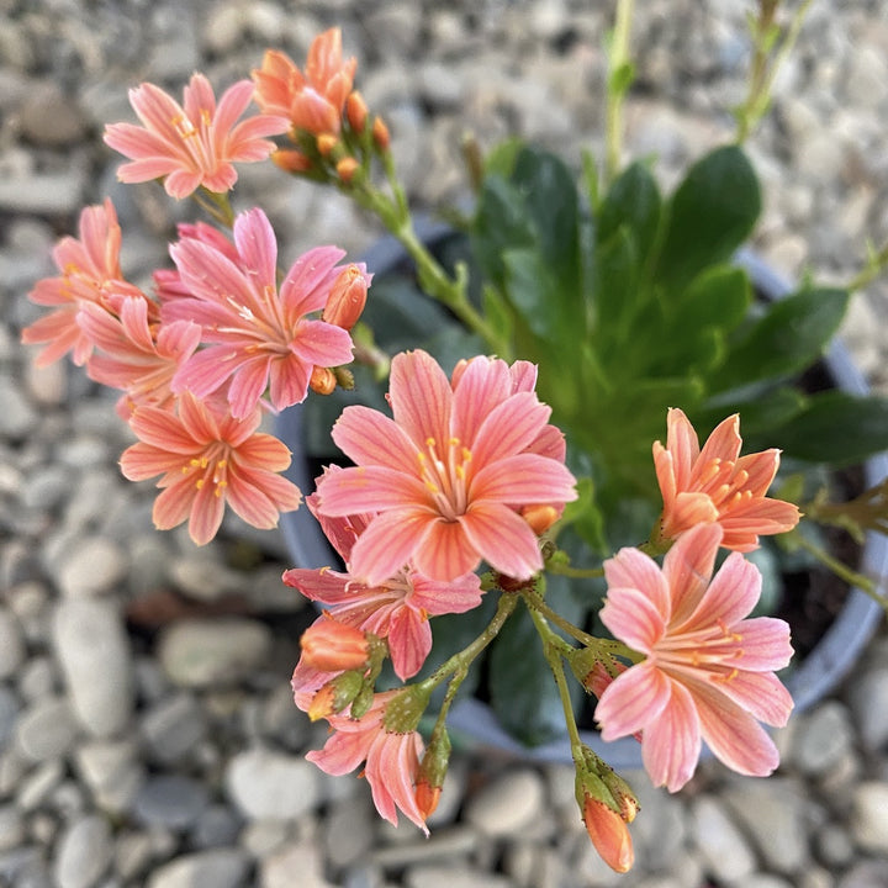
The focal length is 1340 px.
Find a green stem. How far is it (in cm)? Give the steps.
Position in the image: (842, 570)
Edge pixels: (793, 534), (887, 603)
Size in pixels = √((887 − 793)² + (603 − 534)²) = 117 px
Physical size ≈ 2.0 cm
Depth = focal length × physical size / size in pixels = 1340 × 2.0 / 117 = 22.9 cm
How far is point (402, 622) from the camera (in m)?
0.181
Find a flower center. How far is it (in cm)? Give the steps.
Position in the image: (445, 475)
Edge pixels: (433, 438), (455, 519)
Size in pixels = √((455 − 433)² + (519 − 438)²) = 84 px
Physical size ≈ 1.1 cm
Depth = focal length × physical size / size in pixels = 1340 × 1.1 / 84 = 17.5 cm
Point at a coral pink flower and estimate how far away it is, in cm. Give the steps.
Position in the image: (694, 659)
Edge pixels: (680, 538), (727, 765)
Size in pixels = √((727 − 680)² + (765 − 538)²) = 232 px
Physical size ≈ 3.0 cm
Depth = focal length × physical size / size in pixels = 1340 × 3.0 / 232 = 17.3 cm
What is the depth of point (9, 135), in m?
0.383
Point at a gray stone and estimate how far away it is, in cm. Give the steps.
Position in the image: (95, 662)
Edge pixels: (82, 598), (111, 735)
Size in pixels = √((111 − 82)² + (735 − 598)²) = 140 px
Physical size ≈ 3.2 cm
Depth = focal length × physical size / size in pixels = 1340 × 3.2 / 140 = 30.6 cm
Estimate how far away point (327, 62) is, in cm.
22.5
